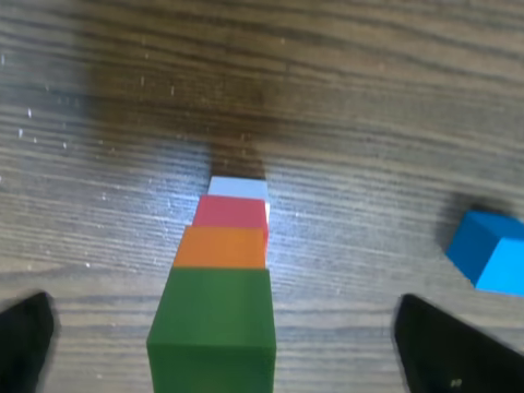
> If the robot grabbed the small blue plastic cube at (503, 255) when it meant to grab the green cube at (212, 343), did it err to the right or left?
right
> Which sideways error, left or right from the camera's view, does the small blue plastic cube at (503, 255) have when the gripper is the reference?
right
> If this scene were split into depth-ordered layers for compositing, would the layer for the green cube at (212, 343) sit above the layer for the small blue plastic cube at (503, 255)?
yes
